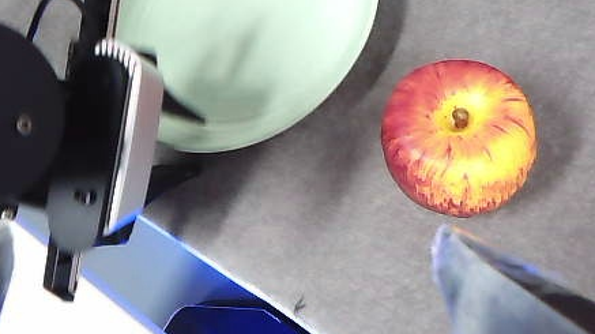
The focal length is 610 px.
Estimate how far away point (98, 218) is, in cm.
23.4
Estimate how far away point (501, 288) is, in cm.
10.5
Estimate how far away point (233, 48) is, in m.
0.42
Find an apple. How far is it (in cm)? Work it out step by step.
Location: (458, 127)
Edges: (458, 60), (458, 216)
Span in the image = 216 - 60 = 156 px
True span ≈ 7.2 cm
Distance = focal length · true span / span in the image = 610 · 7.2 / 156 = 28.2 cm
